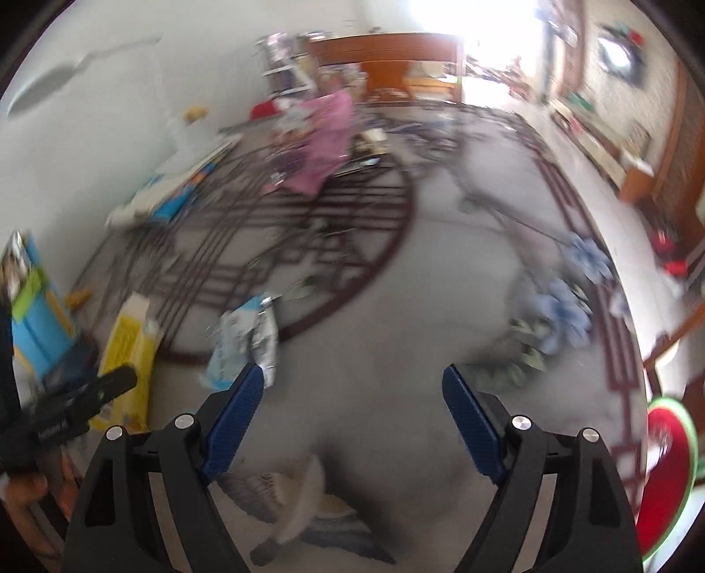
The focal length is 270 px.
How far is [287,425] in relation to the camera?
0.16 meters

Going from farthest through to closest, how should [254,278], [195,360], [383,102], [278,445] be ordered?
[383,102]
[254,278]
[195,360]
[278,445]

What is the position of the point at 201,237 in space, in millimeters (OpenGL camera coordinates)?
(-200, 78, -309)

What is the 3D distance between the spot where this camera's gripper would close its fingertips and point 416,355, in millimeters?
66

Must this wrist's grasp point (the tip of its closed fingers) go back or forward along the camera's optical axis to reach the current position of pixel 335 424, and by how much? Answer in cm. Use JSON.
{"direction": "forward", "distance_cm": 3.2}

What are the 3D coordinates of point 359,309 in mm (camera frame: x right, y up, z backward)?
(5, -10, -209)

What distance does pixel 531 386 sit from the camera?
0.15 meters

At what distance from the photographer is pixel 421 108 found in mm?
479

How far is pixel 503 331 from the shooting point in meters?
0.18

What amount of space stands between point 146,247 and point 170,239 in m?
0.06

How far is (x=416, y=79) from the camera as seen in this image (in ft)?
5.00

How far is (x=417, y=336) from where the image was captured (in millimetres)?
188

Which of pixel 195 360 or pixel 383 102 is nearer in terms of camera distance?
pixel 195 360

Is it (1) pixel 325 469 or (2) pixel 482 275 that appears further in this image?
(2) pixel 482 275

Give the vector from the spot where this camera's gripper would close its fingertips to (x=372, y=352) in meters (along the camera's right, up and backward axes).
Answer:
(0.013, -0.002, -0.057)

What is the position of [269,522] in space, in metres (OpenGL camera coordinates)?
(-0.054, -0.146, -0.124)

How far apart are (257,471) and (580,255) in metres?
0.34

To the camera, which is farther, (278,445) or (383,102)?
(383,102)

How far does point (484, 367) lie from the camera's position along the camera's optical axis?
166mm

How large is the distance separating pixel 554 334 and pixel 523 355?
0.118 ft

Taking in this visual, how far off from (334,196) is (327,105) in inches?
4.54

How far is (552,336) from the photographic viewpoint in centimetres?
16.6

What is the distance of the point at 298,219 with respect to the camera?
288mm

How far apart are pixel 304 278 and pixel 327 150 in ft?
0.49

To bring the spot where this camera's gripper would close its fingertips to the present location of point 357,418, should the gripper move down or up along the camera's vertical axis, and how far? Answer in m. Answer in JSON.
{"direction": "down", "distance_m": 0.041}

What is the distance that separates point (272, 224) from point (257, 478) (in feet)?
0.83

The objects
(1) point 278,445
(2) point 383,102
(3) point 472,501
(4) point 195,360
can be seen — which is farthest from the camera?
(2) point 383,102
